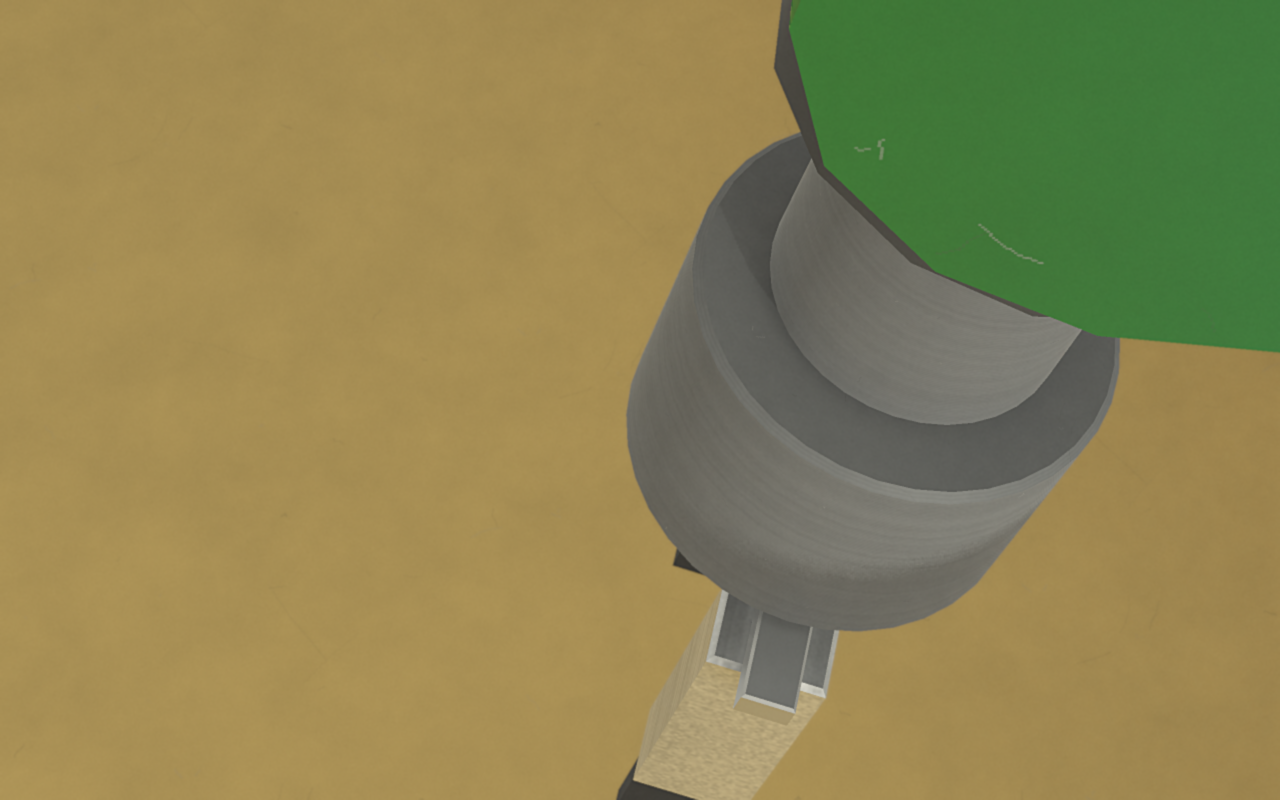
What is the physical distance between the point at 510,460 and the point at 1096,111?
4.421 ft

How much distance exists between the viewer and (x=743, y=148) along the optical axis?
1734 mm

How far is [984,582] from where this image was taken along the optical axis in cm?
154.2

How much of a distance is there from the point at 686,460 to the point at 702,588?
3.801ft

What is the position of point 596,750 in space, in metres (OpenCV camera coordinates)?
(-0.026, 0.210, 1.481)

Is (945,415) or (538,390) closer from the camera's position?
(945,415)

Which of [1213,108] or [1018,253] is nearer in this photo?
[1213,108]

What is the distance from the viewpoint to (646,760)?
44.0 centimetres

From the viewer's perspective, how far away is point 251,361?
1.64m

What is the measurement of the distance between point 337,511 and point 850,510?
122.7 centimetres

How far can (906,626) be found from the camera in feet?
5.00

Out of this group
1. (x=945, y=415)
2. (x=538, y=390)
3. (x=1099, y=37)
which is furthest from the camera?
(x=538, y=390)

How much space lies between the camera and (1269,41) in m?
0.24

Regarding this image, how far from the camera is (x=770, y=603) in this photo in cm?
39.9

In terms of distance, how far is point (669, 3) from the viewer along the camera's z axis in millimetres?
1810

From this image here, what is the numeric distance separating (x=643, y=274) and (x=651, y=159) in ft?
0.33

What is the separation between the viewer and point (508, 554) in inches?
61.26

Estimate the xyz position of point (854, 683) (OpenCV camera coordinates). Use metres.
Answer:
(0.131, 0.173, 1.504)

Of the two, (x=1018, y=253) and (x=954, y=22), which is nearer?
(x=954, y=22)

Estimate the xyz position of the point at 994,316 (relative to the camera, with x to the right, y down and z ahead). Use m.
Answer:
(0.049, -0.012, 0.341)

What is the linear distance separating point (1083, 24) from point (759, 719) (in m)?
0.20

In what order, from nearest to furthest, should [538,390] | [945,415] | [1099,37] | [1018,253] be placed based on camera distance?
[1099,37] → [1018,253] → [945,415] → [538,390]
